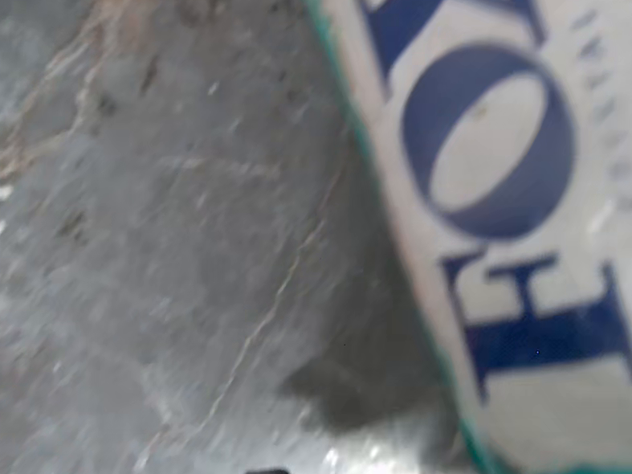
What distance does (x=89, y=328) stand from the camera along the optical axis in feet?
0.39

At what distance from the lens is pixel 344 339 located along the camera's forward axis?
104 mm

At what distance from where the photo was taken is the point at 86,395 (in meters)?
0.12

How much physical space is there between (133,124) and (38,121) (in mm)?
21

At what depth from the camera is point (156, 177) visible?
0.350 feet

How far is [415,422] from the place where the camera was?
10.4 centimetres

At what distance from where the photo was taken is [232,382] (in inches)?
4.42

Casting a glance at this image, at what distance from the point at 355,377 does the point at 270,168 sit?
0.04m

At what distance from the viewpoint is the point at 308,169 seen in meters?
0.10

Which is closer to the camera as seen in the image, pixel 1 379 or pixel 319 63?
pixel 319 63

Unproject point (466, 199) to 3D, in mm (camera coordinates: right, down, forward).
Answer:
(18, -4, 65)

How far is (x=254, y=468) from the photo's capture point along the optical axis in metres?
0.12

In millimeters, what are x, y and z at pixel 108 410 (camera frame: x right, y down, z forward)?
(-44, 34, 122)

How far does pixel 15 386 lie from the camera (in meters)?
0.13

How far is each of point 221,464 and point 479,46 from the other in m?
0.10

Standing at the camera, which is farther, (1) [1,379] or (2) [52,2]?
(1) [1,379]

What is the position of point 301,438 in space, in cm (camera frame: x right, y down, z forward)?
(-0.3, 3.7, 11.1)
